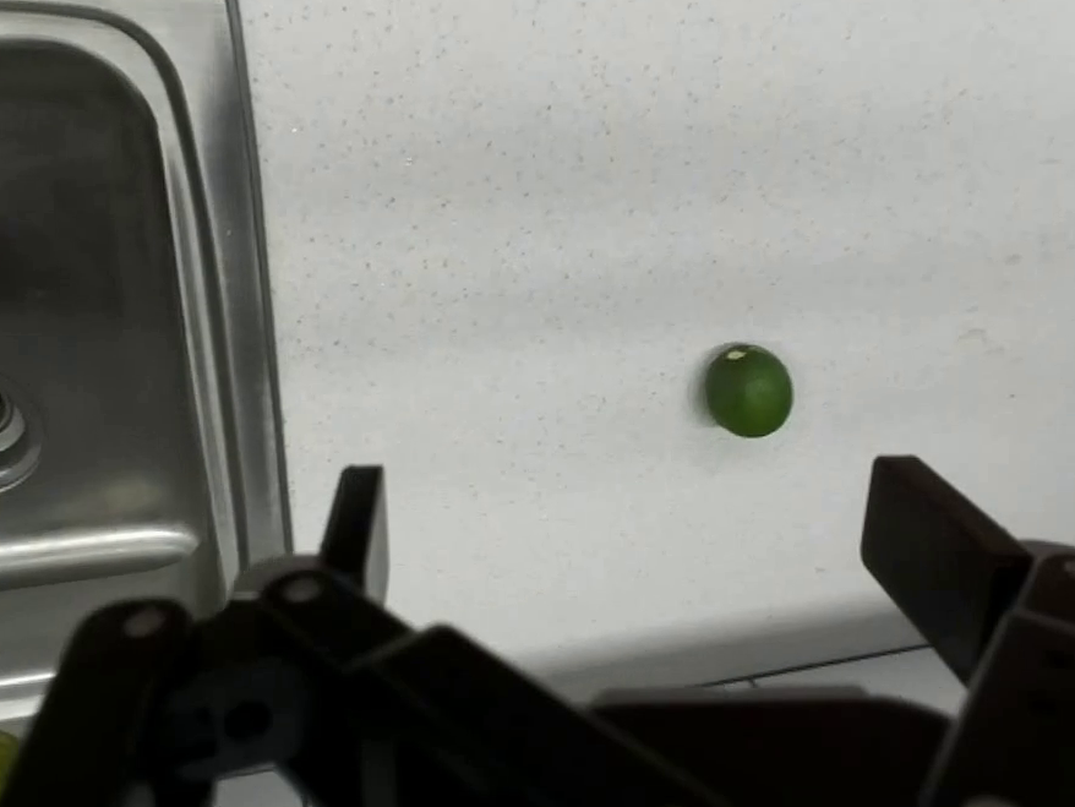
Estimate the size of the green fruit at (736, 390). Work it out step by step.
Physical size: about 6.1 cm
Edge pixels: (699, 390), (794, 390)
Size in the image = 794 - 699 = 95 px
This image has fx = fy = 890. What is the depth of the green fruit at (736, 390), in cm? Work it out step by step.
Distance = focal length * physical size / size in the image = 890 * 6.1 / 95 = 57.1 cm
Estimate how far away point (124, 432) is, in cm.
68.6
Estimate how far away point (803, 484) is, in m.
0.701
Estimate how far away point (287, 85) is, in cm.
47.4
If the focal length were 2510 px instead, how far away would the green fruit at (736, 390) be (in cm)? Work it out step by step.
Distance = focal length * physical size / size in the image = 2510 * 6.1 / 95 = 161.2 cm
